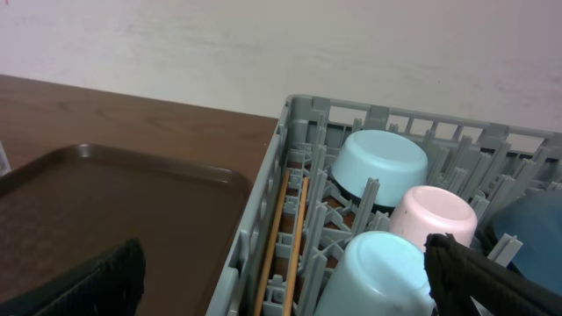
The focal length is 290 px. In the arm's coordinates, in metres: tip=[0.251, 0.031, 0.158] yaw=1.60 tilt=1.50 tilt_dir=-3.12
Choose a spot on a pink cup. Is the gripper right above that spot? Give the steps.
Pink cup: pixel (432, 211)
Going straight down, the gripper lands: below the picture
Gap right in the picture ≈ 0.127 m
Gap up in the picture ≈ 0.109 m
Picture right, in the arm's axes = (cos(yaw), sin(yaw)) = (cos(1.60), sin(1.60)) = (-0.029, 1.000)
Picture up, in the arm's axes = (-sin(yaw), cos(yaw)) = (-1.000, -0.029)
Move = gap right × picture right + gap up × picture up = 0.127 × (-0.029, 1.000) + 0.109 × (-1.000, -0.029) = (-0.113, 0.124) m
Target = tip + move = (0.251, 0.031) + (-0.113, 0.124) = (0.138, 0.155) m
Distance to move = √((-0.113)² + 0.124²) = 0.168 m
Lined up (within 0.02 m)? 0.168 ≥ 0.02, so no
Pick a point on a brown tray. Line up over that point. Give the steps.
Brown tray: pixel (98, 196)
Going straight down, the gripper lands: below the picture
Gap right in the picture ≈ -0.213 m
Gap up in the picture ≈ 0.217 m
Picture right, in the arm's axes = (cos(yaw), sin(yaw)) = (cos(1.60), sin(1.60)) = (-0.029, 1.000)
Picture up, in the arm's axes = (-sin(yaw), cos(yaw)) = (-1.000, -0.029)
Move = gap right × picture right + gap up × picture up = -0.213 × (-0.029, 1.000) + 0.217 × (-1.000, -0.029) = (-0.211, -0.219) m
Target = tip + move = (0.251, 0.031) + (-0.211, -0.219) = (0.040, -0.188) m
Distance to move = √((-0.211)² + (-0.219)²) = 0.304 m
Lined up already (within 0.02 m)? 0.304 ≥ 0.02, so no
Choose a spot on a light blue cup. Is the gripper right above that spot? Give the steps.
Light blue cup: pixel (381, 156)
Going straight down, the gripper lands: below the picture
Gap right in the picture ≈ 0.121 m
Gap up in the picture ≈ 0.216 m
Picture right, in the arm's axes = (cos(yaw), sin(yaw)) = (cos(1.60), sin(1.60)) = (-0.029, 1.000)
Picture up, in the arm's axes = (-sin(yaw), cos(yaw)) = (-1.000, -0.029)
Move = gap right × picture right + gap up × picture up = 0.121 × (-0.029, 1.000) + 0.216 × (-1.000, -0.029) = (-0.220, 0.115) m
Target = tip + move = (0.251, 0.031) + (-0.220, 0.115) = (0.031, 0.146) m
Distance to move = √((-0.220)² + 0.115²) = 0.248 m
Lined up (within 0.02 m)? 0.248 ≥ 0.02, so no
